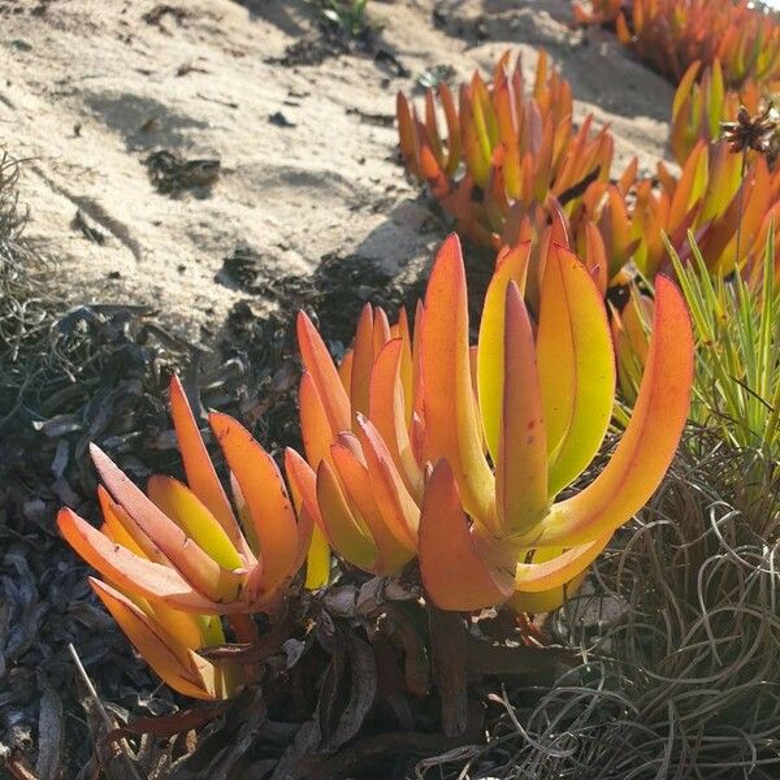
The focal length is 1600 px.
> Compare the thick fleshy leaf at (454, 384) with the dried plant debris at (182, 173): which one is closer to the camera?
the thick fleshy leaf
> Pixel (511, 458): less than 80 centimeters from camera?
yes
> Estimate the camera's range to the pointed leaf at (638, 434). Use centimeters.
roughly 42.5 centimeters
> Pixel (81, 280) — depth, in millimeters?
roughly 703 millimeters
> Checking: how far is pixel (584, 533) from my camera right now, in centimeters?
roughly 44.6 centimeters
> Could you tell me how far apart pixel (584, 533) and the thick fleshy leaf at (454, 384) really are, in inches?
roughly 2.2 inches
